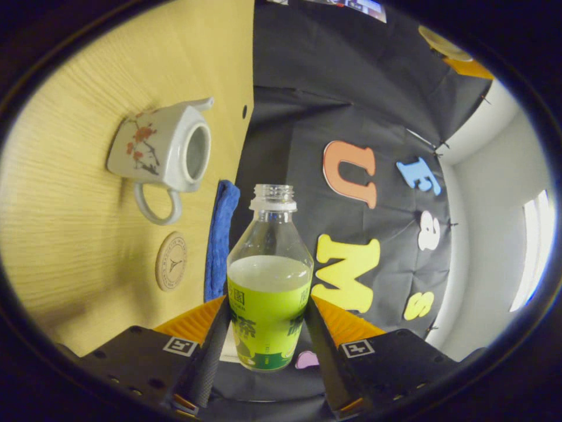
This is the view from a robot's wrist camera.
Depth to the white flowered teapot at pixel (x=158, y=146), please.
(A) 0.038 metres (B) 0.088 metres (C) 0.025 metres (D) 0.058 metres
B
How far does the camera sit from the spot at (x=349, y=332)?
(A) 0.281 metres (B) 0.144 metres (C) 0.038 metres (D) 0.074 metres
D
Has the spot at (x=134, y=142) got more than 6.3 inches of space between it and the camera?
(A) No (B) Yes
A
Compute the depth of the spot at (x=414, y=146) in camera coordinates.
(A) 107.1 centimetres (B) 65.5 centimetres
A
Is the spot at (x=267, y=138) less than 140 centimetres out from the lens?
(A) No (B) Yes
B
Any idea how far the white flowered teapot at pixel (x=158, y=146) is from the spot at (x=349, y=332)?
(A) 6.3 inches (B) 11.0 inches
A
